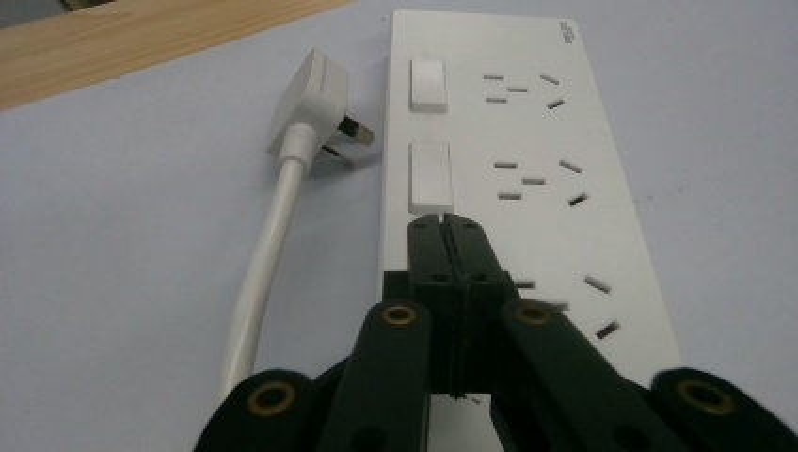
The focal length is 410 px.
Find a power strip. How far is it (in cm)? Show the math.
Pixel: (503, 155)
Endpoints: (385, 192), (631, 202)
Size in pixels = √((631 − 385)² + (202 − 192)²) = 246 px
Real size ≈ 8.4 cm
Distance from the camera = focal length × real size / size in pixels = 410 × 8.4 / 246 = 14.0 cm
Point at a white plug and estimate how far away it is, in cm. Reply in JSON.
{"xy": [311, 108], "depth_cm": 13.8}
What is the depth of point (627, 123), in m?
0.190
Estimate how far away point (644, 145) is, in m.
0.183
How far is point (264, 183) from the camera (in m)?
0.165
